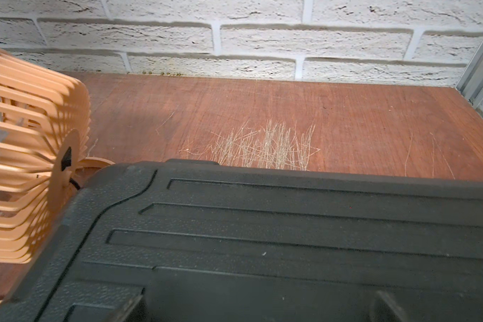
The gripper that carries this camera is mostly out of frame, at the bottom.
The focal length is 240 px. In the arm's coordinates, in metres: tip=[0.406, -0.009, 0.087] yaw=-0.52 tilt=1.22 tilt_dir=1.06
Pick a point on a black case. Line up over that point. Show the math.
Black case: at (259, 258)
Spot straight below the gripper: (263, 314)
Error right in the picture ≈ -0.002 m
Error up in the picture ≈ 0.023 m
Picture right, in the arm's axes = (cos(yaw), sin(yaw)) = (cos(-0.52), sin(-0.52)) = (0.868, -0.497)
Picture up, in the arm's axes = (-sin(yaw), cos(yaw)) = (0.497, 0.868)
Move = error right × picture right + error up × picture up = -0.002 × (0.868, -0.497) + 0.023 × (0.497, 0.868) = (0.010, 0.021) m
New position = tip + move = (0.406, -0.009) + (0.010, 0.021) = (0.416, 0.012) m
Length of the move = √(0.010² + 0.021²) = 0.023 m
Lined up before moving (within 0.02 m)? 0.023 ≥ 0.02, so no
